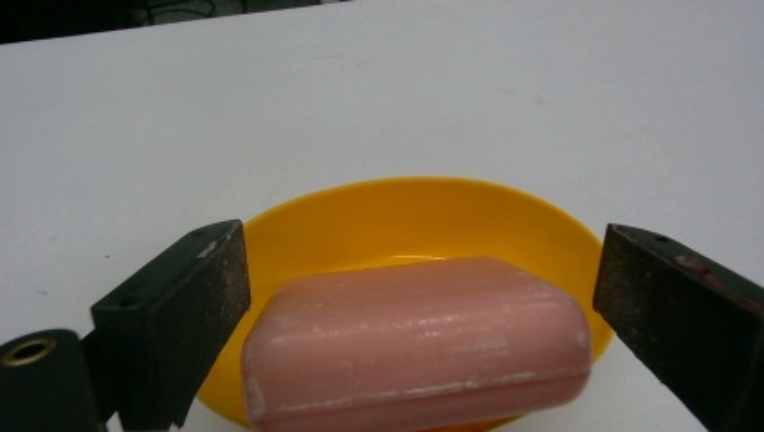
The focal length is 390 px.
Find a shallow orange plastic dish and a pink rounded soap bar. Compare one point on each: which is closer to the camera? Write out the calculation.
Shallow orange plastic dish: pixel (409, 220), depth ~ 13.6 cm
Pink rounded soap bar: pixel (411, 346), depth ~ 8.1 cm
Comparison: 8.1 < 13.6
Closer to the camera: pink rounded soap bar
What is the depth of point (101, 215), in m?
0.183
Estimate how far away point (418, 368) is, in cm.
8.1
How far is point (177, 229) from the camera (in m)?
0.181
